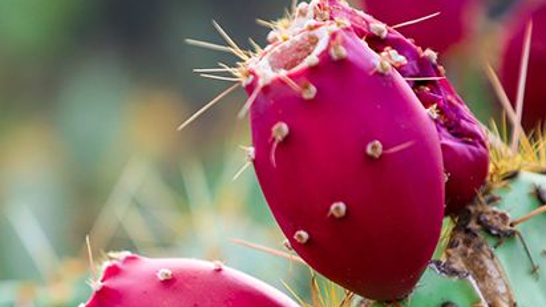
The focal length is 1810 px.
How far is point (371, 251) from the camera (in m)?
0.40
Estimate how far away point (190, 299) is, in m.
0.42
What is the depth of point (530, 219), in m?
0.48
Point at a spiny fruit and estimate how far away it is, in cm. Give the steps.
Location: (346, 160)
Endpoints: (292, 29), (401, 295)
Size in pixels = √((401 − 292)² + (295 − 29)²) = 287 px
Actual size ≈ 6.2 cm
Distance from the camera = focal length × actual size ÷ size in pixels = 1810 × 6.2 ÷ 287 = 39.1 cm
